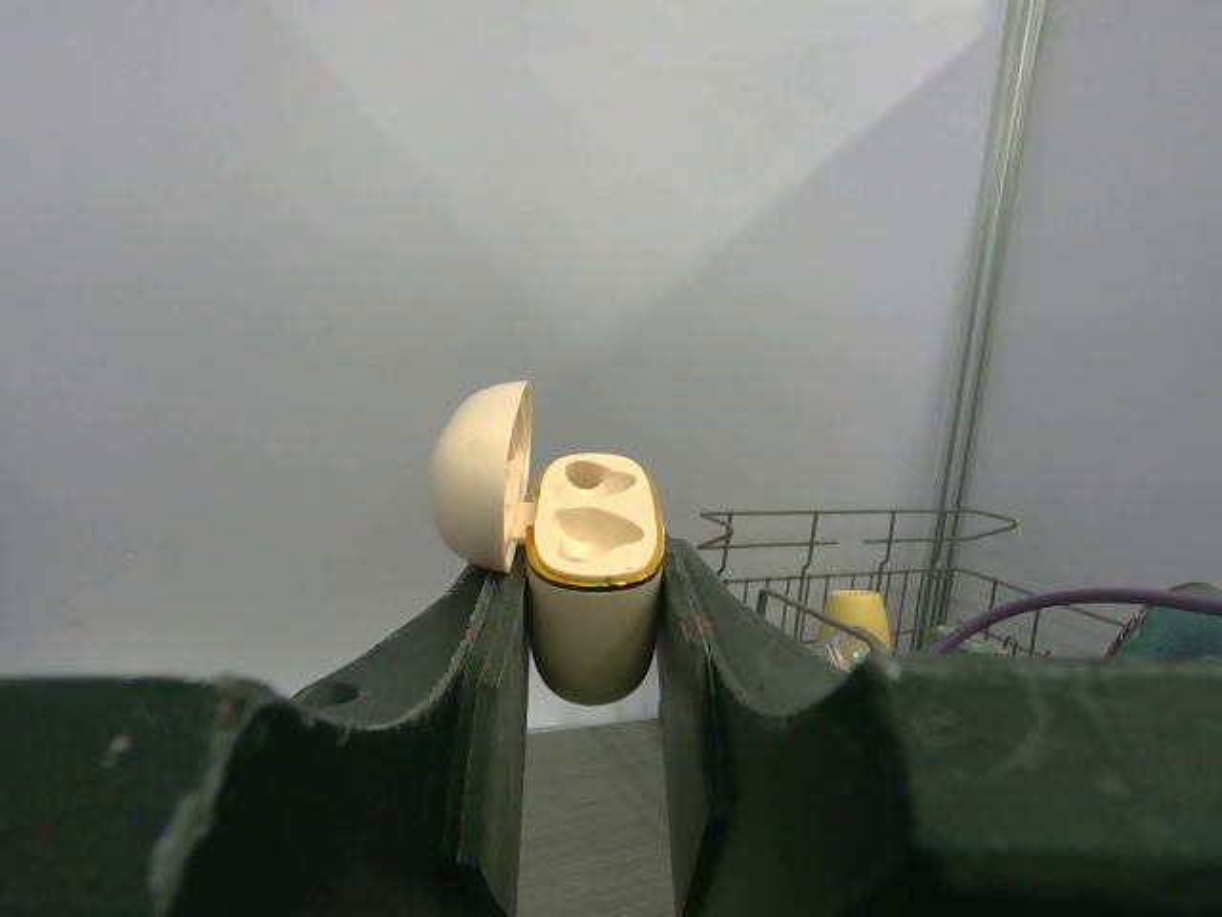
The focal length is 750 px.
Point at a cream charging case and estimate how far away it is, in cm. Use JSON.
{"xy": [592, 533], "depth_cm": 12.5}
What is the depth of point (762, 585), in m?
0.88
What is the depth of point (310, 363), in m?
0.66
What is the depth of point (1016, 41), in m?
0.93
